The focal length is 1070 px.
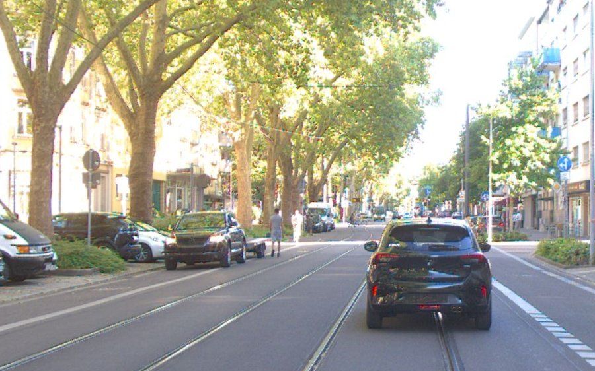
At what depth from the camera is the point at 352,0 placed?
3363 centimetres

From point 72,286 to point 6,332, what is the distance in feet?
36.5

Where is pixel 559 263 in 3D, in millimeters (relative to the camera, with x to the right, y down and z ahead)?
(8660, 2456, 34652)

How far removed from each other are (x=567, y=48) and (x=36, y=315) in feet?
197

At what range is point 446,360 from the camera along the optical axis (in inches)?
444

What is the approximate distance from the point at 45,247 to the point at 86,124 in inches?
1856

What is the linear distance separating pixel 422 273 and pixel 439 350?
1700 mm

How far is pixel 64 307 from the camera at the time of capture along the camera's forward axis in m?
19.4

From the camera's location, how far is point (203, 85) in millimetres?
59136

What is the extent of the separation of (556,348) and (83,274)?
19.2m

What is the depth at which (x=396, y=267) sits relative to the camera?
13620 millimetres

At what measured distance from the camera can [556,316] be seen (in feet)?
54.0

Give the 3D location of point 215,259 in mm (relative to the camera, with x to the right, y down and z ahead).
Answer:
(-2420, 2121, 32518)

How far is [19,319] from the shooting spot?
17.2m

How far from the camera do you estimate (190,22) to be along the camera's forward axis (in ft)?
151

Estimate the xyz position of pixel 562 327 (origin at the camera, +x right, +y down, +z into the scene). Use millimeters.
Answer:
(3715, 1905, 14651)

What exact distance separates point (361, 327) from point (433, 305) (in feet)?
5.07

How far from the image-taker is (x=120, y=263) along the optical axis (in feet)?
104
